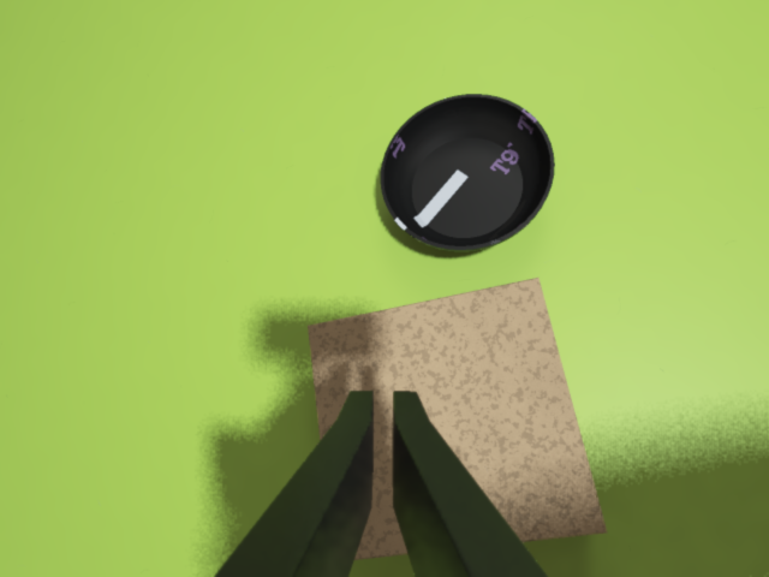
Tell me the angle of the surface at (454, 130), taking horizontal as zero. 45°
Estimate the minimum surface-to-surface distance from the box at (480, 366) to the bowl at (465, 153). 21 millimeters
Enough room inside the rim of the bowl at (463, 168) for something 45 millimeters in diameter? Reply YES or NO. YES
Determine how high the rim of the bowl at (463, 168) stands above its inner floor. 20 millimeters
